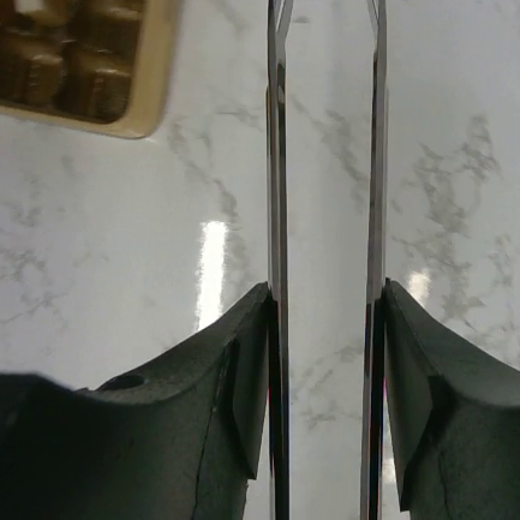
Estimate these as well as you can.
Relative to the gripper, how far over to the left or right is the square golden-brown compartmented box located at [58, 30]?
Left 0.172 m.
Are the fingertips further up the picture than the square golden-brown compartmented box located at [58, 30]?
No.
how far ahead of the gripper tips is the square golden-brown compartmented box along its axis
0.209 m.
